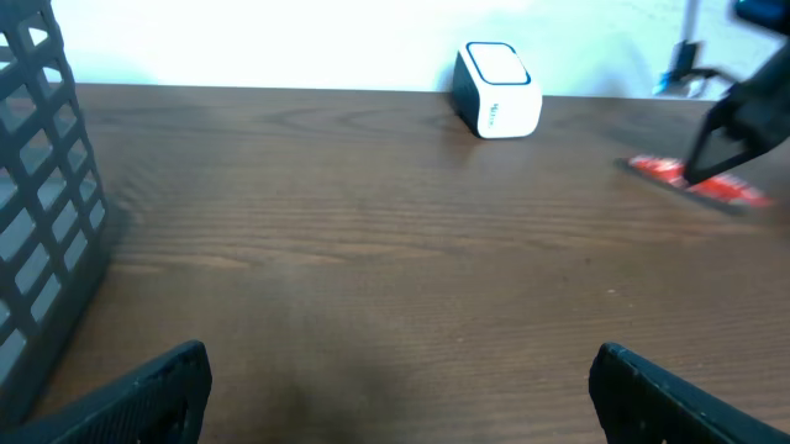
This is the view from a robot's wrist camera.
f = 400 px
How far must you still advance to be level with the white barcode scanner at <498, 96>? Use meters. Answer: I'd say 0.43 m.
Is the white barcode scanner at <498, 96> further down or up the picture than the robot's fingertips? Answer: In the picture, the white barcode scanner at <498, 96> appears further up.
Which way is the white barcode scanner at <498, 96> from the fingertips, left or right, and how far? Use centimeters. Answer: For the white barcode scanner at <498, 96>: 12 cm to the right.
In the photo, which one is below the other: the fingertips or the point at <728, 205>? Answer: The fingertips appear below the point at <728, 205> in the photo.
